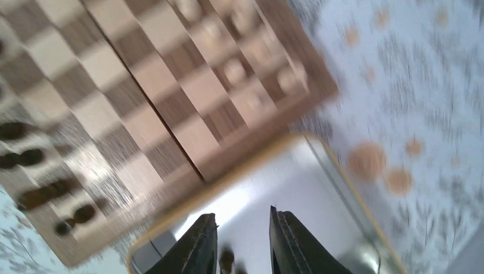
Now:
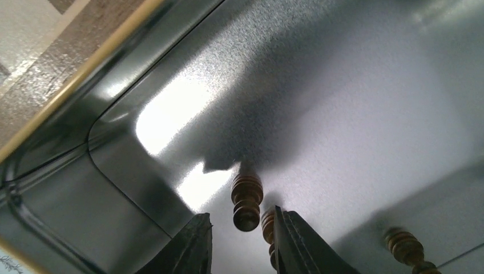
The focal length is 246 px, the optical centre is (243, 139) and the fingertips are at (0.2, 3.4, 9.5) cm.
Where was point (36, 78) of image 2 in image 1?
[142, 204]
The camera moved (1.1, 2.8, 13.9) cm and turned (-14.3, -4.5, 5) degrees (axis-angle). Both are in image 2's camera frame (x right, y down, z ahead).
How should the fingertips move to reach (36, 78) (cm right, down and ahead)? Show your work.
Match in image 1: (142, 204)
Lens distortion: small
Without the rotation = (142, 204) rotated by (14.3, 4.5, -5) degrees = (170, 147)
Shift in x = 170 - 36 = 134 px
Pixels from centre = 170 - 243 = -73 px
Depth = (focal length * move right - pixels from centre * move ahead) / shift = (246 * 1.1 - (-73) * 13.9) / 134 = (270.6 - (-1014.7)) / 134 = 1285.3 / 134 = 9.6 cm
Right of the camera ~ -8.2 cm
Down from the camera ~ -2.4 cm
Offset = (right, down, depth) - fingertips = (-8.2, -2.4, 9.6) - (0.2, 3.4, 9.5) = (-8.4, -5.8, 0.1) cm
Is that point where the fingertips would close? no
